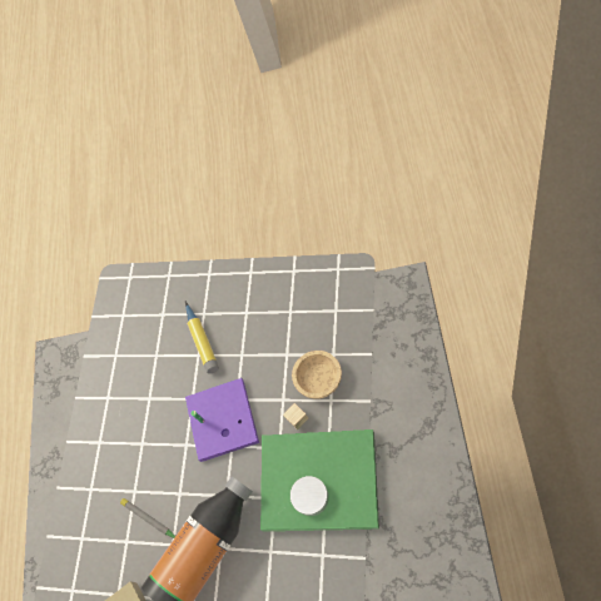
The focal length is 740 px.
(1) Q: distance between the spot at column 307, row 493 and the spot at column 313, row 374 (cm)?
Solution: About 15.0 centimeters.
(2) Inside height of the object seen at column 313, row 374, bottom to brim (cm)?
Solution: About 1.6 centimeters.
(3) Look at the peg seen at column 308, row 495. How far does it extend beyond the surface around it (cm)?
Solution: About 1.3 centimeters.
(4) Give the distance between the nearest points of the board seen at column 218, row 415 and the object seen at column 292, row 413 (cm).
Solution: About 3.9 centimeters.
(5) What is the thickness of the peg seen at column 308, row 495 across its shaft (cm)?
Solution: About 4.1 centimeters.
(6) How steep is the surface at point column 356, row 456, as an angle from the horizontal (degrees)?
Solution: About 0°.
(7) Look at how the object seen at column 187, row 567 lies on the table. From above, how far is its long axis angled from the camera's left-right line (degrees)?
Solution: About 55°.
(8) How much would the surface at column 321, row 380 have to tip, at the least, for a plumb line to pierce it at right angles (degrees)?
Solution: About 0°.
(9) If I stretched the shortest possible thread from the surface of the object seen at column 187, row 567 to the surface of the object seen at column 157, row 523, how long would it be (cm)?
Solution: About 1.2 centimeters.
